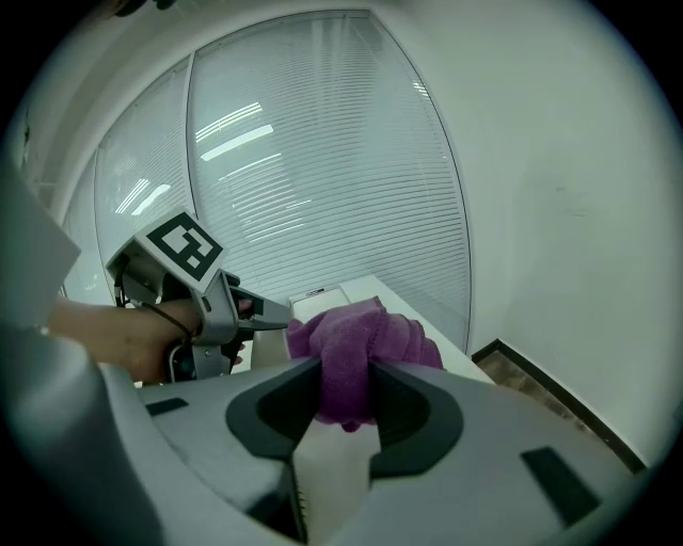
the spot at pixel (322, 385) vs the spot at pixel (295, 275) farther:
The spot at pixel (295, 275)
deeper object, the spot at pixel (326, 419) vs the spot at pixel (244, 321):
The spot at pixel (244, 321)
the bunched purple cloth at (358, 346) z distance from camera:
9.9cm
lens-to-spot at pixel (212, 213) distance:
51.9cm
